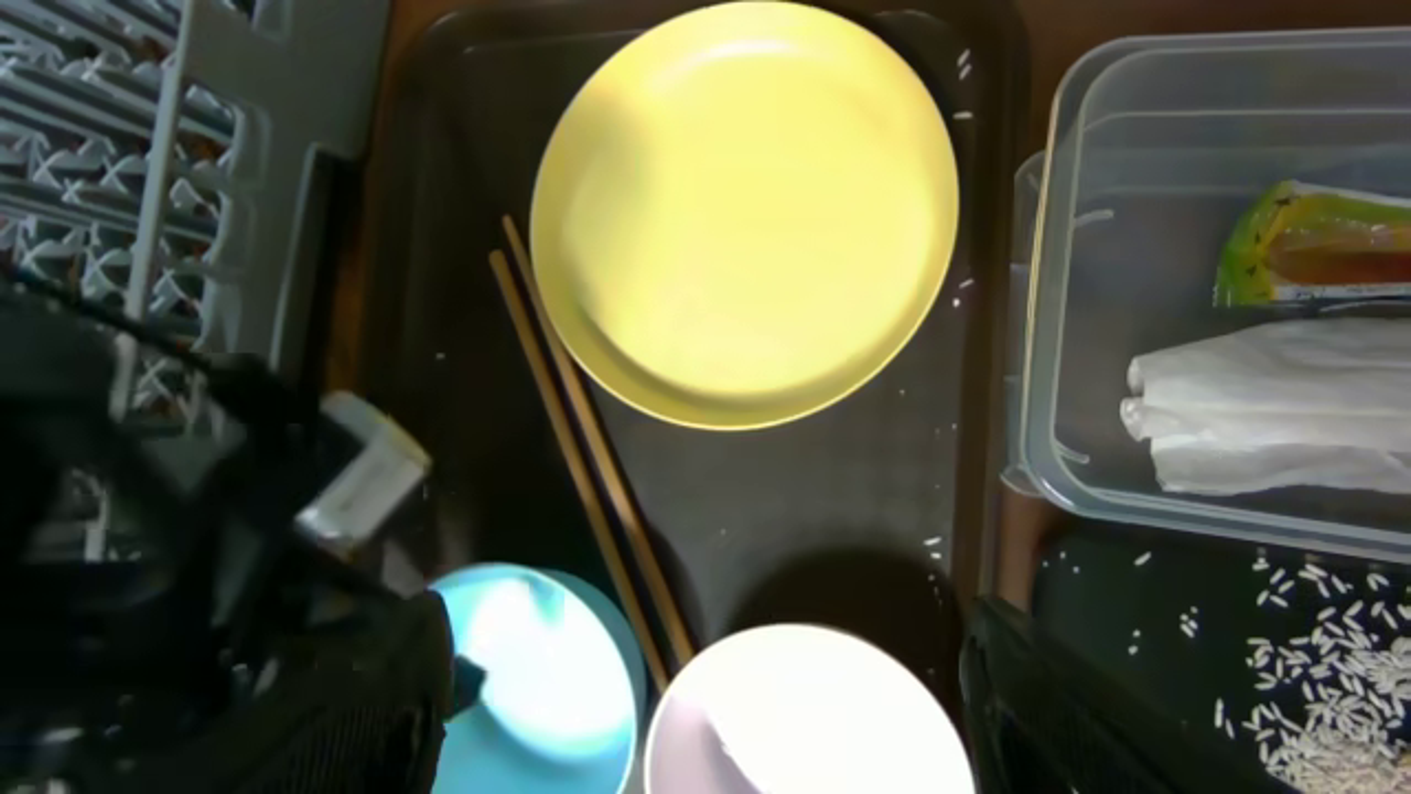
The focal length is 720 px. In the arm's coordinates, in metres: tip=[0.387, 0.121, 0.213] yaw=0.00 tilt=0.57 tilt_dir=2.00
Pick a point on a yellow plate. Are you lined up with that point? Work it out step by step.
Yellow plate: pixel (746, 195)
Spot straight below the gripper: (834, 519)
Error right in the image ≈ -0.038 m
Error up in the image ≈ 0.143 m
Image right, in the arm's axes = (cos(yaw), sin(yaw)) = (cos(0.00), sin(0.00)) = (1.000, 0.000)
Image up, in the arm's axes = (-sin(yaw), cos(yaw)) = (0.000, 1.000)
Move = error right × image right + error up × image up = -0.038 × (1.000, 0.000) + 0.143 × (0.000, 1.000) = (-0.038, 0.143) m
Target = tip + move = (0.387, 0.121) + (-0.038, 0.143) = (0.349, 0.264) m
Distance to move = √((-0.038)² + 0.143²) = 0.148 m
Lined up (within 0.02 m)? 0.148 ≥ 0.02, so no
